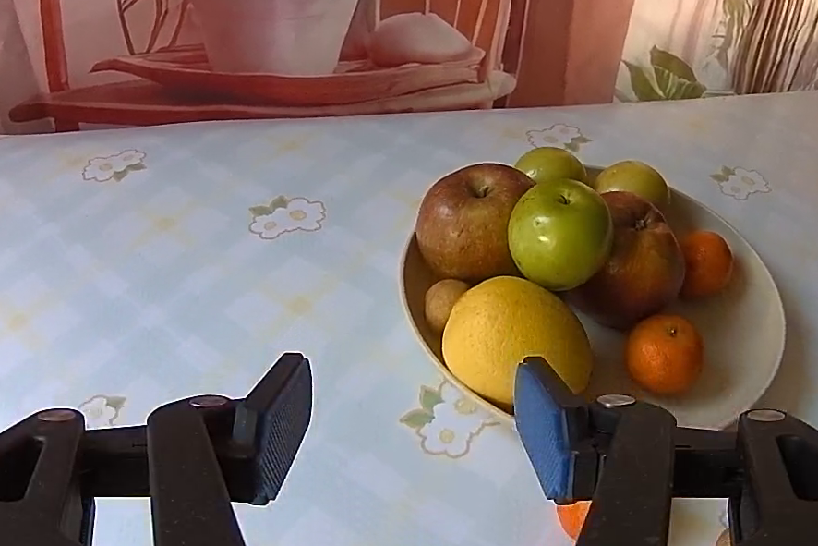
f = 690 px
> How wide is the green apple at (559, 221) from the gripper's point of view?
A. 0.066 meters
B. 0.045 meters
B.
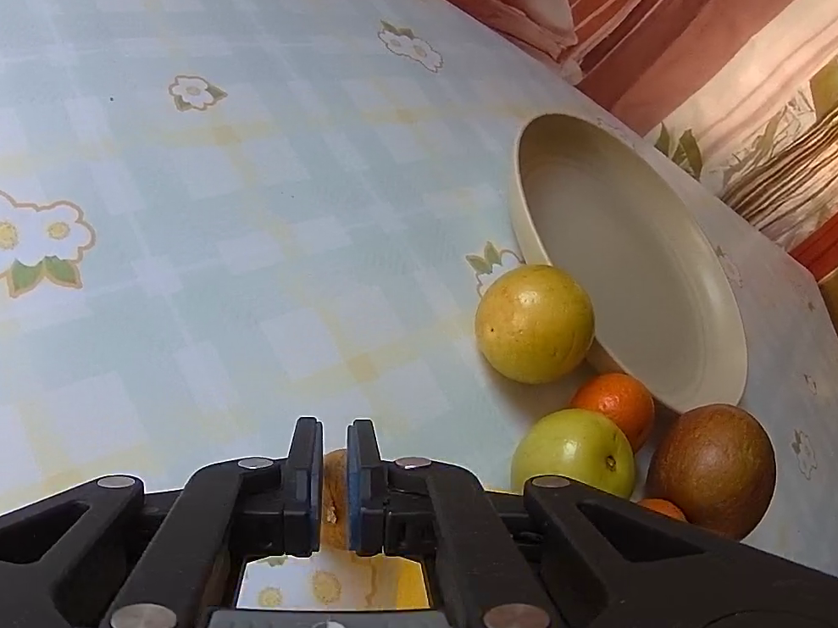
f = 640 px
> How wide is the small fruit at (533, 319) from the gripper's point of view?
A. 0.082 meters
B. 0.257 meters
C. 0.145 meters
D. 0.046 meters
D.
